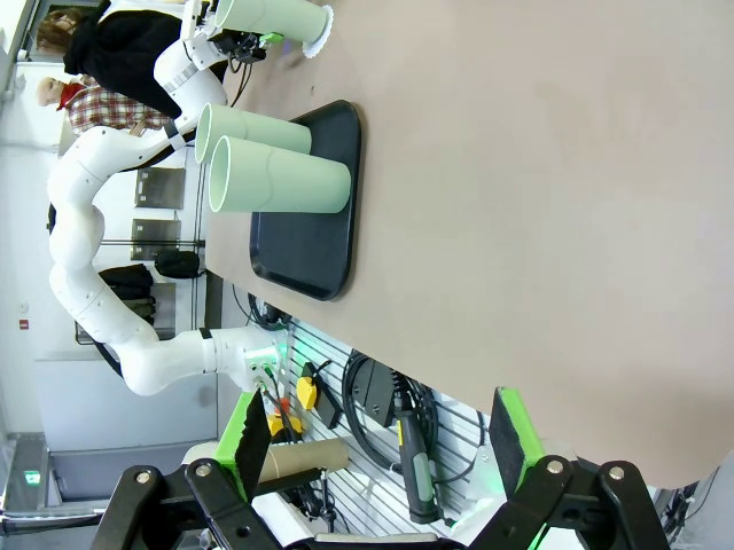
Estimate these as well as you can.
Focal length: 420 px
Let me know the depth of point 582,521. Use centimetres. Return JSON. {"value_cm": 8.9}
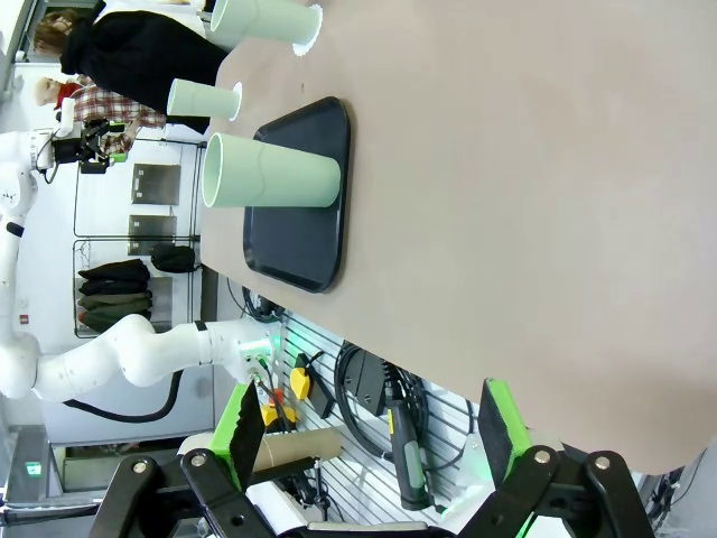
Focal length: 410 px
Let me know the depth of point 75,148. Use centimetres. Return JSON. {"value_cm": 65.9}
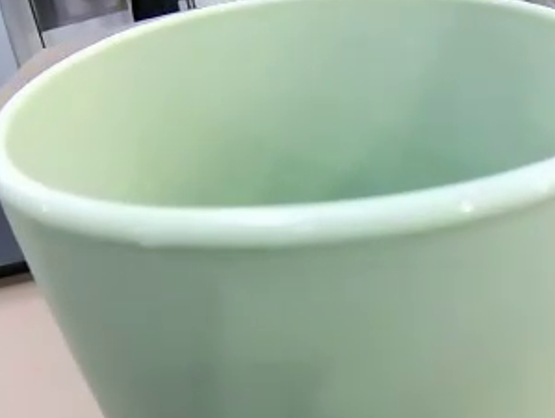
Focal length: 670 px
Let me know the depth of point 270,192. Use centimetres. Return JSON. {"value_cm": 12.0}
